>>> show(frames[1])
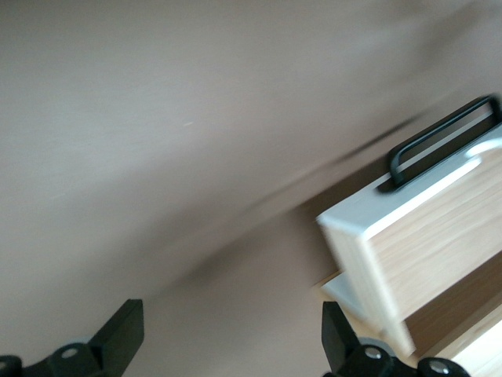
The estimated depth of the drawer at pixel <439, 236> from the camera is 37 cm.
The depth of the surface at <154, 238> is 39 cm.
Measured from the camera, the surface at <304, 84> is 42 cm away.
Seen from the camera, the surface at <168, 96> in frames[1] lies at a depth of 37 cm.
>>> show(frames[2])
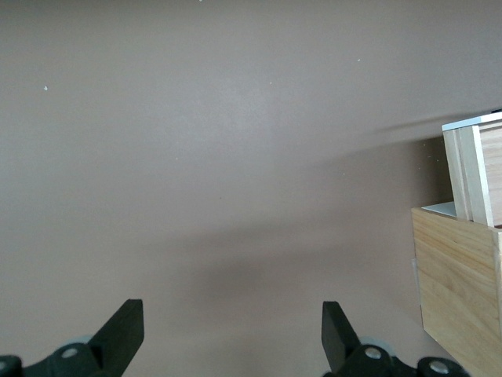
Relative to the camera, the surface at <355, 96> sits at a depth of 56 cm.
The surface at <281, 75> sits 56 cm from the camera.
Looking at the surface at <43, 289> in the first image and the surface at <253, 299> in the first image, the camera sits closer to the surface at <43, 289> in the first image.
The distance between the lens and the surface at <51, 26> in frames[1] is 33 cm.
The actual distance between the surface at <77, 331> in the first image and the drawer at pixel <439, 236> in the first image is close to 46 cm.
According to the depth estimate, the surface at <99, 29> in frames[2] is 54 cm from the camera.
